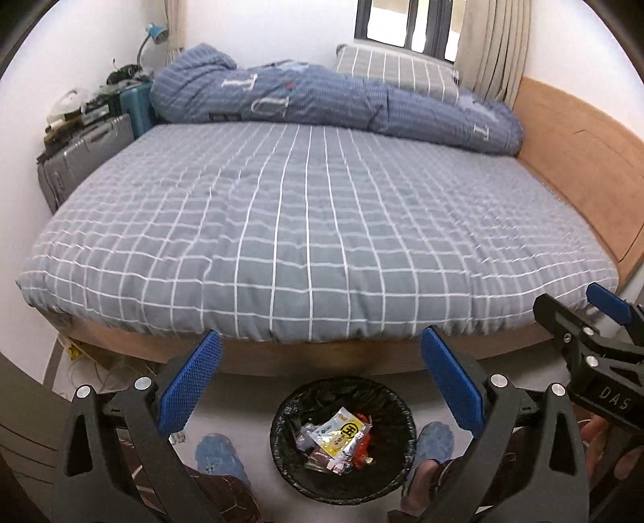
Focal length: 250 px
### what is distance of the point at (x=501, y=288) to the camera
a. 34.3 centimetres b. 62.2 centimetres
a.

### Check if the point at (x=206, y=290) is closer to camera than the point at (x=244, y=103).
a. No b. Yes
b.

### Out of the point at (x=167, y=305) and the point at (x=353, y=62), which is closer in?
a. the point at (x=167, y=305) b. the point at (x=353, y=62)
a.

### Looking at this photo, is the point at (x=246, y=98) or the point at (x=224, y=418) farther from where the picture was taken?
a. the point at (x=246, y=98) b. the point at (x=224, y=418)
a.

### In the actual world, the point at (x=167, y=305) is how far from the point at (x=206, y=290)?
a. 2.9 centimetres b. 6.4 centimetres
b.

